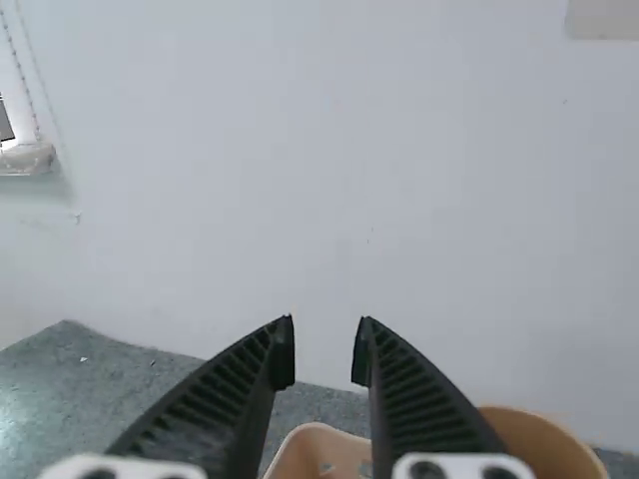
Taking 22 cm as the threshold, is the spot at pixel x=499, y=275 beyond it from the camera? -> yes
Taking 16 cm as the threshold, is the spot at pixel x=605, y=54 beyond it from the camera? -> yes
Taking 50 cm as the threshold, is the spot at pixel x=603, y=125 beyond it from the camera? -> no
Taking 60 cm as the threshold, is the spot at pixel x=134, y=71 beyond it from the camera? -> no
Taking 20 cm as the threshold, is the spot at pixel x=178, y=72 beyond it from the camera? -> yes
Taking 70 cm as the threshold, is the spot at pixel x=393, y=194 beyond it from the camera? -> no
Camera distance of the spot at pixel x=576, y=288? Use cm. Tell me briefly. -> Approximately 36.0 cm.
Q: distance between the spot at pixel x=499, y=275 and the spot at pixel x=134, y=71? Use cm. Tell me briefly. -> Approximately 36.7 cm.
